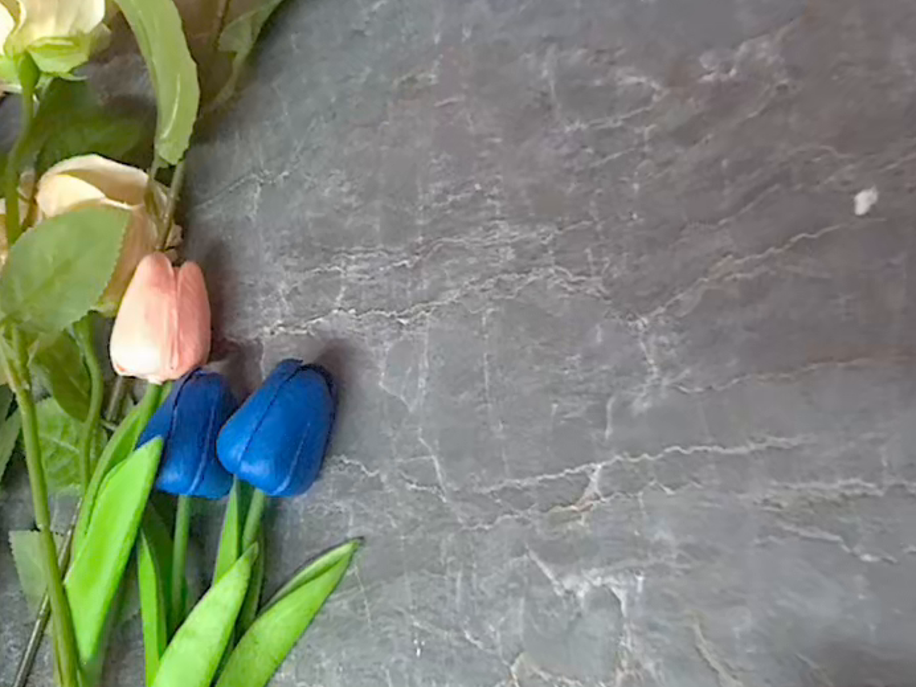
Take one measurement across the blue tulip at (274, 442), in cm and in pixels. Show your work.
Physical size ≈ 4.2 cm
Opposite edges: (251, 484), (318, 367)
Apparent size = √((318 − 251)² + (484 − 367)²) = 135 px
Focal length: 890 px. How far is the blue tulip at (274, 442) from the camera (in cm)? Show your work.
Distance = focal length × physical size ÷ apparent size = 890 × 4.2 ÷ 135 = 27.7 cm
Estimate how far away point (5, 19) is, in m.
0.35
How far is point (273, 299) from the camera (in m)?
0.34
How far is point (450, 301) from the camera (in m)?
0.31
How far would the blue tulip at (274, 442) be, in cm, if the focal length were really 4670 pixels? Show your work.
Distance = focal length × physical size ÷ apparent size = 4670 × 4.2 ÷ 135 = 145.3 cm
